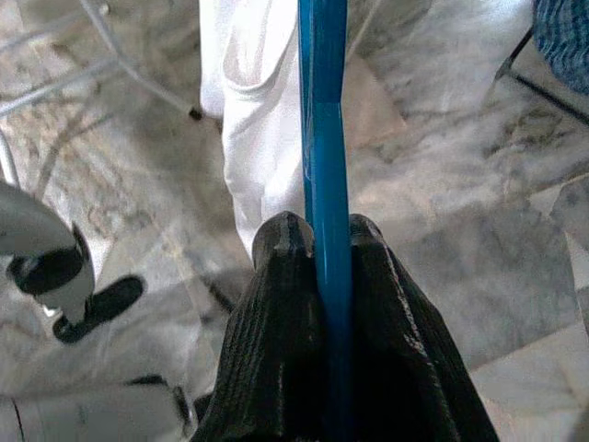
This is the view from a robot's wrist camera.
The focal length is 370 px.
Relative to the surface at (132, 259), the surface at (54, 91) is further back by 7 inches.
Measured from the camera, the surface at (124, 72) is 41 inches away.
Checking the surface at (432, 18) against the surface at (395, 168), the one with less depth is the surface at (395, 168).
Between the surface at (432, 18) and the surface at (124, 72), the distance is 37 inches.
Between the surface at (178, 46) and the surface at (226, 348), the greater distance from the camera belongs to the surface at (178, 46).
